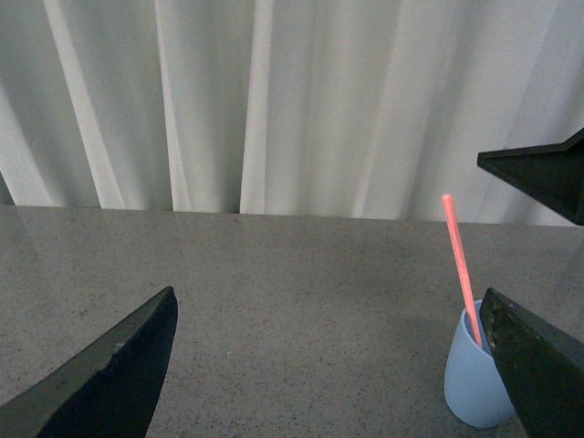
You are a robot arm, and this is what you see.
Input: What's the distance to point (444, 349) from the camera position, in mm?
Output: 412 mm
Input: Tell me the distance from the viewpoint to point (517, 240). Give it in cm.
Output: 61.7 cm
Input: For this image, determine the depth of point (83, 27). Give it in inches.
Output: 19.1 in
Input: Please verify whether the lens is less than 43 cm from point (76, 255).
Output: No
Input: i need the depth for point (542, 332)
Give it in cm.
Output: 7.9 cm
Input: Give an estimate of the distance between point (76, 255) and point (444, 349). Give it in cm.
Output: 52.5 cm
